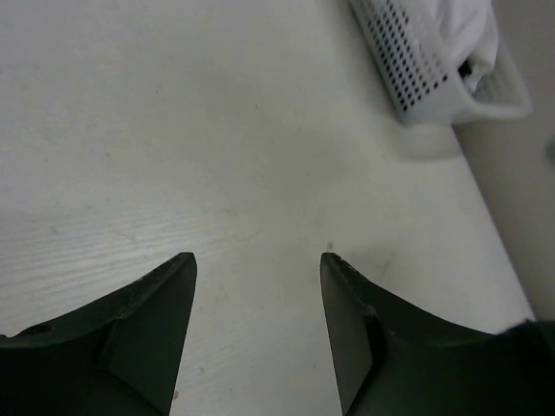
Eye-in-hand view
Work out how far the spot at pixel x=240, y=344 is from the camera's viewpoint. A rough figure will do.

About 29 centimetres.

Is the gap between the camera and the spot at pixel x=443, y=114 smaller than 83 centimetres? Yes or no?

yes

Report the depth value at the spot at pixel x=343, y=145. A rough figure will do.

The spot at pixel x=343, y=145 sits about 45 centimetres away.

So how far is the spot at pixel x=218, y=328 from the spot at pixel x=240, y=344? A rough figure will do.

Roughly 2 centimetres.

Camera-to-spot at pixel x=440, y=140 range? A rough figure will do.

The spot at pixel x=440, y=140 sits about 60 centimetres away.

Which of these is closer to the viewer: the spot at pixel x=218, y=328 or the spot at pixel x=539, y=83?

the spot at pixel x=218, y=328

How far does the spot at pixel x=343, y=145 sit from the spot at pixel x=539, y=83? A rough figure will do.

About 38 centimetres.

